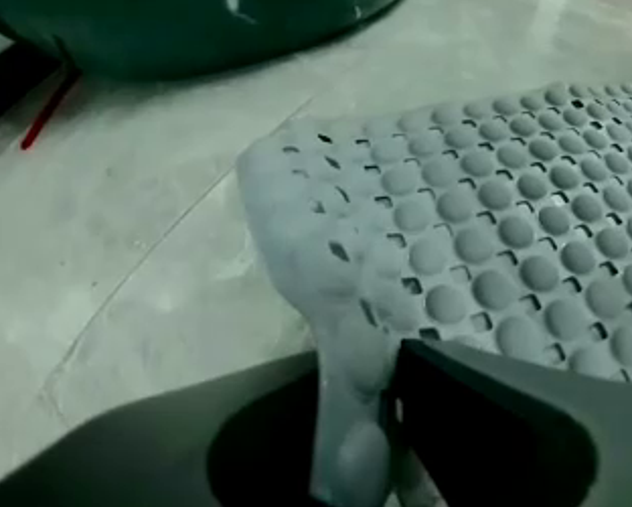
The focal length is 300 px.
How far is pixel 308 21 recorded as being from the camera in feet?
0.837

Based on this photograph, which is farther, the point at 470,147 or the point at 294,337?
the point at 470,147

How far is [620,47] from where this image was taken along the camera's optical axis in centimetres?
21.7

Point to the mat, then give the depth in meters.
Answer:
(604,236), 0.130 meters

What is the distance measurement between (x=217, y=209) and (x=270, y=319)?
0.277ft

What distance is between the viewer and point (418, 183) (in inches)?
6.86

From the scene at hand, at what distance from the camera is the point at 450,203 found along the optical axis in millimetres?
163

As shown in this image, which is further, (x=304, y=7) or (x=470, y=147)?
(x=304, y=7)

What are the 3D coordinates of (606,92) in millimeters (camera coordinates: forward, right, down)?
(179, 269, -142)

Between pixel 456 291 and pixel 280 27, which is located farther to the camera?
pixel 280 27

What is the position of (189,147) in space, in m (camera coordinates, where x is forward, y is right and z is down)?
(0.241, -0.107, -0.083)

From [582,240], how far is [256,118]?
0.254m

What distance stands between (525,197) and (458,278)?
7.1cm

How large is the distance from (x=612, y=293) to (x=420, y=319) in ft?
0.350

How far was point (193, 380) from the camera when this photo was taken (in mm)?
153

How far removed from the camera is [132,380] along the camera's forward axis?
159 millimetres

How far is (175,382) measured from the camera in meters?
0.155

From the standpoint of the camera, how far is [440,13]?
11.87 inches
